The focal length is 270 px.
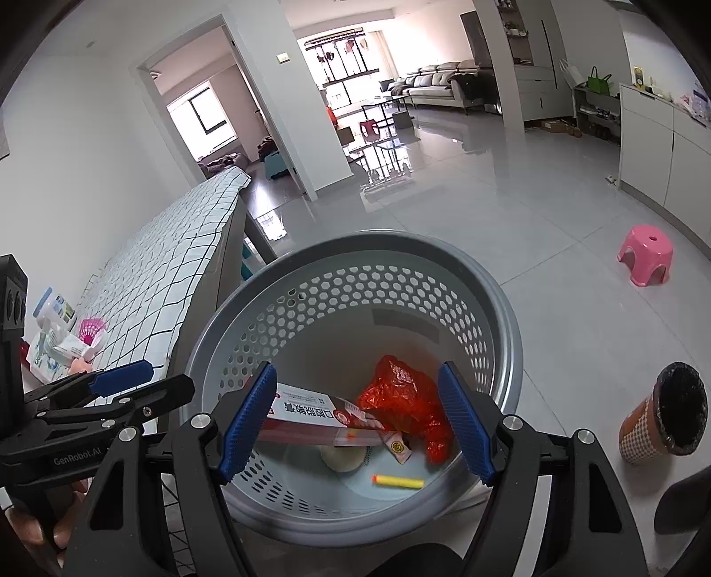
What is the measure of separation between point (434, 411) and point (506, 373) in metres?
0.200

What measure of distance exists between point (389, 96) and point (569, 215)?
17.005 ft

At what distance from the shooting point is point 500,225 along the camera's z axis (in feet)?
4.260

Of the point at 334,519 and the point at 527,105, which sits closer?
the point at 334,519

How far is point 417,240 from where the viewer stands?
0.230m

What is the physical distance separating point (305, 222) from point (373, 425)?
1903 mm

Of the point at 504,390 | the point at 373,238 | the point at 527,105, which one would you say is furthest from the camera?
the point at 527,105

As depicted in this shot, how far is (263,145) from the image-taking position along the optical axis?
330.0 cm

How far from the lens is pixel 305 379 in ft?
1.091

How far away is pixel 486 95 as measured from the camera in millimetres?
2858

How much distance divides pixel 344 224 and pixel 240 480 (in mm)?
1765

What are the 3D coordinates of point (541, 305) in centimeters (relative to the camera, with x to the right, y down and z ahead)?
(73.3, 1.0, 90.6)

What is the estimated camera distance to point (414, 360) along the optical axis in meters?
0.330

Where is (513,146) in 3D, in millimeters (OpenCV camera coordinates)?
(1521, -1523, 2006)

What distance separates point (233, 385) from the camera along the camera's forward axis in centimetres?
24.5

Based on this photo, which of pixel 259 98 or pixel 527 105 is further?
pixel 527 105

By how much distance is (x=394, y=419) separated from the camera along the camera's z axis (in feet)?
1.084
